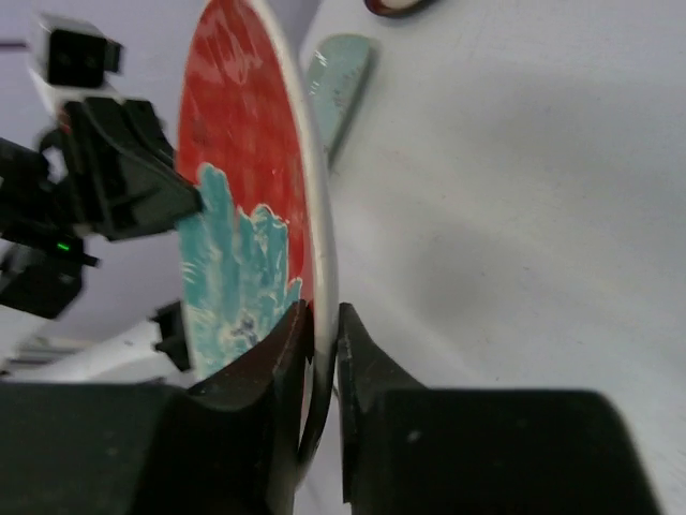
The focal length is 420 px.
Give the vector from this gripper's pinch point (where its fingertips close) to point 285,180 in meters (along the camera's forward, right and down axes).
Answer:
(0.018, -0.017, -0.050)

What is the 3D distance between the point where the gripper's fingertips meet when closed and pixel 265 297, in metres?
0.060

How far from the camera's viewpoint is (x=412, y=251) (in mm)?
440

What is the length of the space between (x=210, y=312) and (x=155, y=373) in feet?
1.004

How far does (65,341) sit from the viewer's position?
785 mm

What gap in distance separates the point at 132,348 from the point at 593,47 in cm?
55.9

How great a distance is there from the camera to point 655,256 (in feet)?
0.916

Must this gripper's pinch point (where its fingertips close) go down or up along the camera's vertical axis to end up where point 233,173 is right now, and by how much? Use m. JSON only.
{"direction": "up", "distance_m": 0.064}

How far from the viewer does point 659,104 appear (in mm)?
295

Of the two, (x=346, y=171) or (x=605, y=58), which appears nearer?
(x=605, y=58)

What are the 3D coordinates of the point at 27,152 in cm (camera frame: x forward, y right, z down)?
(32.7, -24.9, -8.7)

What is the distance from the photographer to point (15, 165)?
319 mm

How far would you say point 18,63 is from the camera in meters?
0.605

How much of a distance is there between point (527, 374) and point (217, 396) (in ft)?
1.030

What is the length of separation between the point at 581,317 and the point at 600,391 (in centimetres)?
5.2

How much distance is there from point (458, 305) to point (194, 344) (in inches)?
9.09

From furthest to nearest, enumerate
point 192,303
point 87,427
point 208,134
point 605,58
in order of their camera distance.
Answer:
point 605,58 > point 192,303 > point 208,134 > point 87,427

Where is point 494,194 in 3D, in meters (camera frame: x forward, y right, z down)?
(0.380, 0.137, -0.063)

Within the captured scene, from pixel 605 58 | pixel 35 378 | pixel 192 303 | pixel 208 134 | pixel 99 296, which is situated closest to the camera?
pixel 208 134

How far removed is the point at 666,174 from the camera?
0.284 meters

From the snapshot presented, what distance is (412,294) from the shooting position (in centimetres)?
42.9

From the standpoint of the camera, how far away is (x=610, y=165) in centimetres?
31.1

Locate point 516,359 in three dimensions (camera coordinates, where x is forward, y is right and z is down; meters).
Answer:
(0.336, 0.139, 0.077)

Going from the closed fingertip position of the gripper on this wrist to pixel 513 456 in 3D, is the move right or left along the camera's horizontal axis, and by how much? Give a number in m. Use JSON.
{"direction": "right", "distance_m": 0.019}

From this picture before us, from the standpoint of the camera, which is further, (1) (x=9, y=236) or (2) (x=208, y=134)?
(1) (x=9, y=236)

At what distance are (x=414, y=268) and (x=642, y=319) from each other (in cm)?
20.3

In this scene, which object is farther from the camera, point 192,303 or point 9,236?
point 9,236
